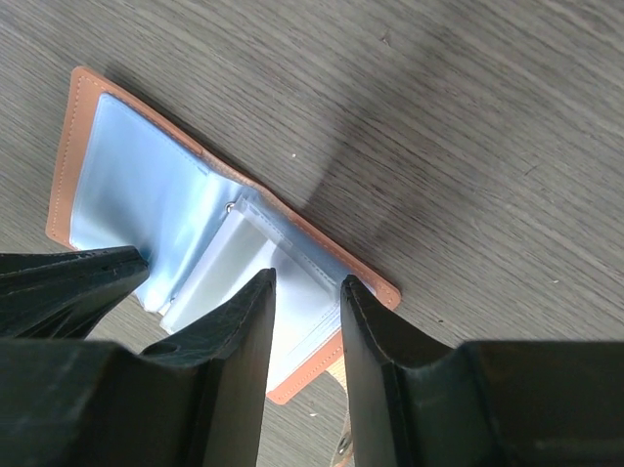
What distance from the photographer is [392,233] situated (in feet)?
0.490

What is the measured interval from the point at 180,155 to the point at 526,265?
13.9 centimetres

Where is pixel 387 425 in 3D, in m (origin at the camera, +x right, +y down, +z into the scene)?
(0.012, 0.031, 0.062)

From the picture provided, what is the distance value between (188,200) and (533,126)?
0.431 ft

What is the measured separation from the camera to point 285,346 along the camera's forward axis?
0.185 metres

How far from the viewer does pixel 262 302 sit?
0.114m

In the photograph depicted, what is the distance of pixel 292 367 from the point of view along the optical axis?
0.192 m

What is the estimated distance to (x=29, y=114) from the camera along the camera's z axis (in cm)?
18.0

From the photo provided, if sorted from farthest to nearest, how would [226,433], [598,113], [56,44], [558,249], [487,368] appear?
[56,44]
[558,249]
[598,113]
[226,433]
[487,368]

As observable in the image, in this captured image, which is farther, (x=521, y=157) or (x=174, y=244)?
(x=174, y=244)

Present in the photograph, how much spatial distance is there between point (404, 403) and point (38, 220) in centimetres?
23.2

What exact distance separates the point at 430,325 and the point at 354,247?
4.8 centimetres

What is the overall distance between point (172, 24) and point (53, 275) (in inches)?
4.14

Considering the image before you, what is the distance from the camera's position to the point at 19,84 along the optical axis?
0.570 feet

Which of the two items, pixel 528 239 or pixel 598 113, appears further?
pixel 528 239

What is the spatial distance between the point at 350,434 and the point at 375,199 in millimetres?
140

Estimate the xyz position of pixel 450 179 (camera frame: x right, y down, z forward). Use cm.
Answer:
(4.8, -1.9, 13.3)

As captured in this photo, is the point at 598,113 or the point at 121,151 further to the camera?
the point at 121,151

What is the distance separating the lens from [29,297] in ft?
0.442

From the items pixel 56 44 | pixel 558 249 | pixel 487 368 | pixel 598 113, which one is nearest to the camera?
pixel 487 368

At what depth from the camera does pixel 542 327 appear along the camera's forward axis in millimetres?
147

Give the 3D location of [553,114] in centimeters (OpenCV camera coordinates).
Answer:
(7.3, -3.6, 11.5)

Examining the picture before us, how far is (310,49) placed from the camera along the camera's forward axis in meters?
0.129
